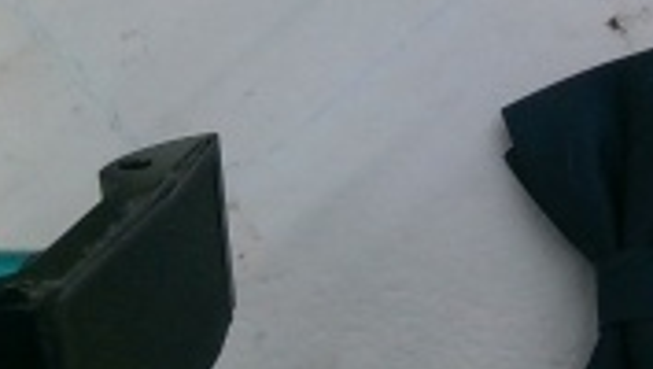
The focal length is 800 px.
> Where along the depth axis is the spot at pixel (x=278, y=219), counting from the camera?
8.3 inches.
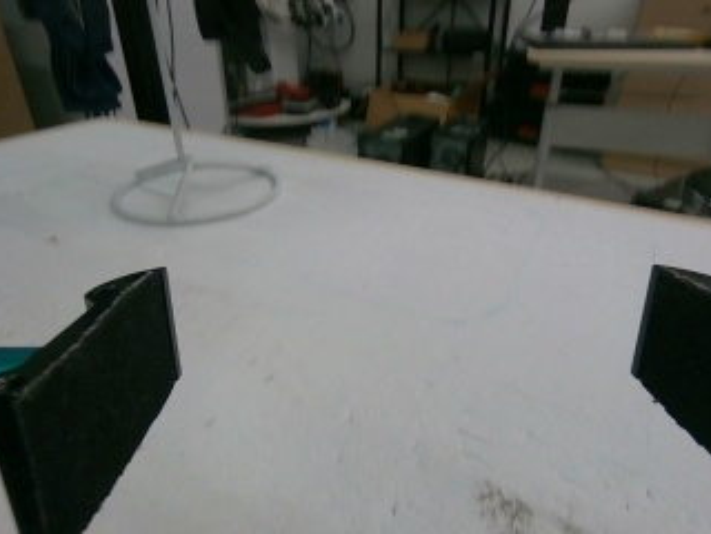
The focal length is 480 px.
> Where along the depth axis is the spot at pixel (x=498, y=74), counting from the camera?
104.9 inches.
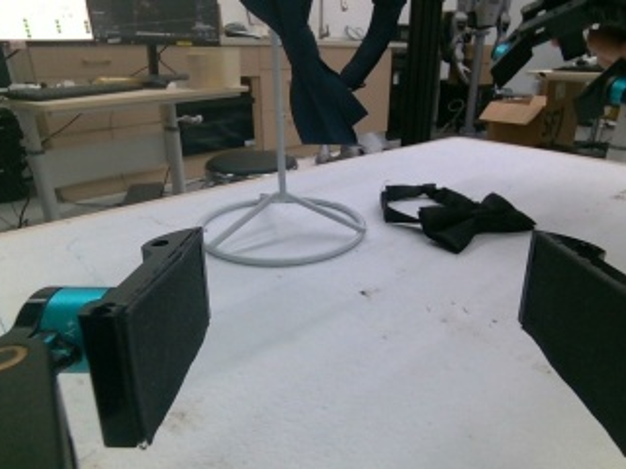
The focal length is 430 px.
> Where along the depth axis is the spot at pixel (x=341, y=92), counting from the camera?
9.3 inches.
